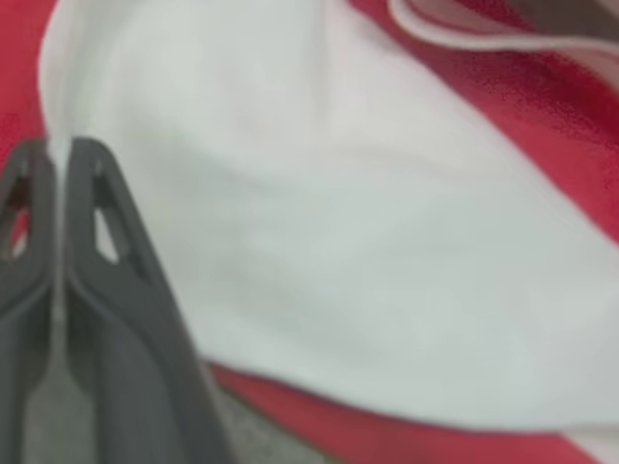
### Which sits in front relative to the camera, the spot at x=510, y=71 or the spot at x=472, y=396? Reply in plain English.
The spot at x=472, y=396, I think.

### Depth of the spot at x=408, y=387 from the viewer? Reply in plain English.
Close to 11.3 cm.

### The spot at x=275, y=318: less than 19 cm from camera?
yes

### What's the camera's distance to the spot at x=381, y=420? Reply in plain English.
The depth is 11.5 cm.

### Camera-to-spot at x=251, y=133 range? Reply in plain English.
About 11.3 cm.

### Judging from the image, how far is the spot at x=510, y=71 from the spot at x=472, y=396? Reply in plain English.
I'd say 5.8 cm.

